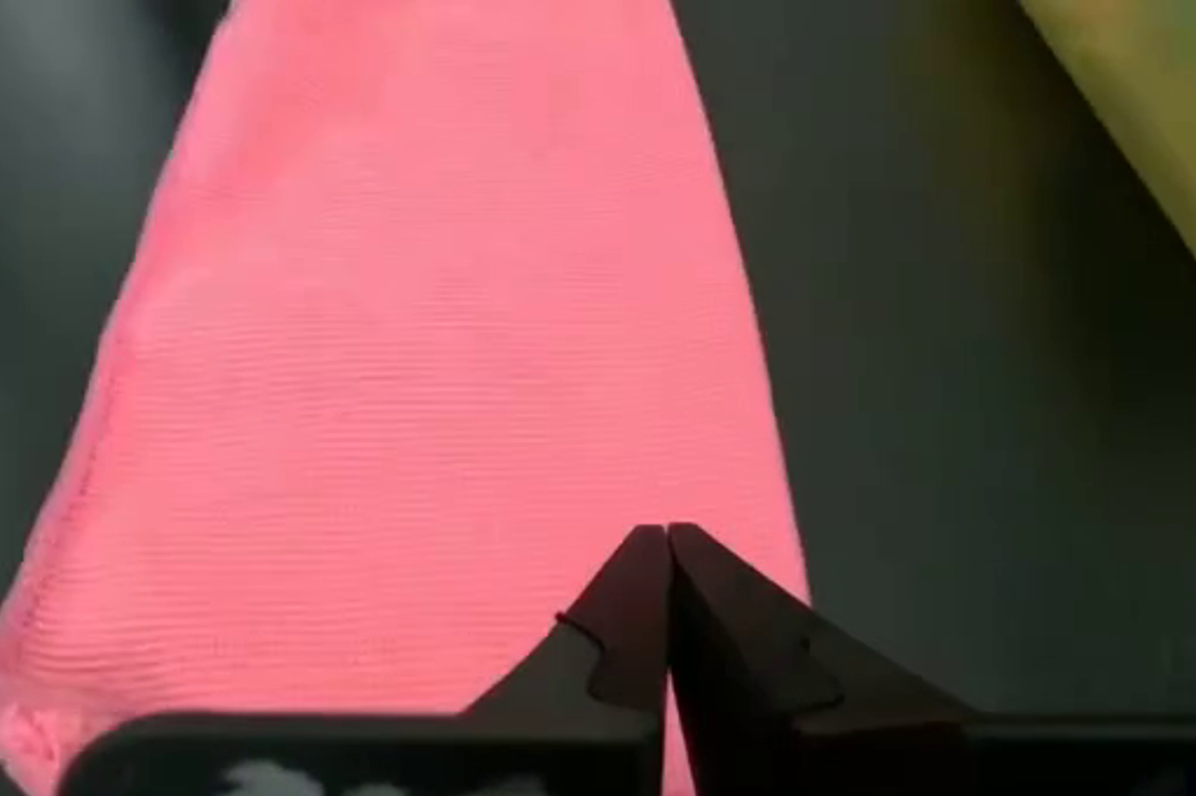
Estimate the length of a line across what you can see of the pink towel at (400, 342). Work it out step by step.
Physical size ≈ 16.3 cm
Endpoints: (80, 420), (738, 261)
Apparent size = √((738 - 80)² + (420 - 261)²) = 677 px
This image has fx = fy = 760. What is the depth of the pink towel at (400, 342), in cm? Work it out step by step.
Distance from the camera = focal length · physical size / apparent size = 760 · 16.3 / 677 = 18.3 cm
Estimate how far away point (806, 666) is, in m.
0.07
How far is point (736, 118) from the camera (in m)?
0.23
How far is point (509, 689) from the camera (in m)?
0.06
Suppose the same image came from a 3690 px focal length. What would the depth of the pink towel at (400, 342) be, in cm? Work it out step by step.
Distance from the camera = focal length · physical size / apparent size = 3690 · 16.3 / 677 = 88.8 cm
